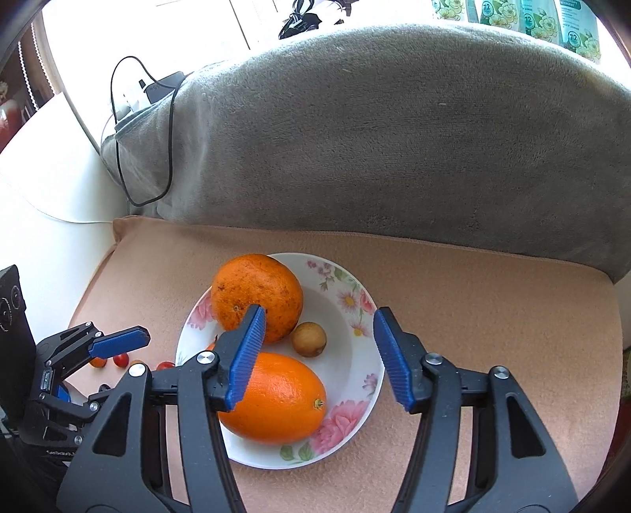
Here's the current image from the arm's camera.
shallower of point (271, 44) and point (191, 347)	point (271, 44)
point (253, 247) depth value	0.27 meters
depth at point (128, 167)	0.26 meters
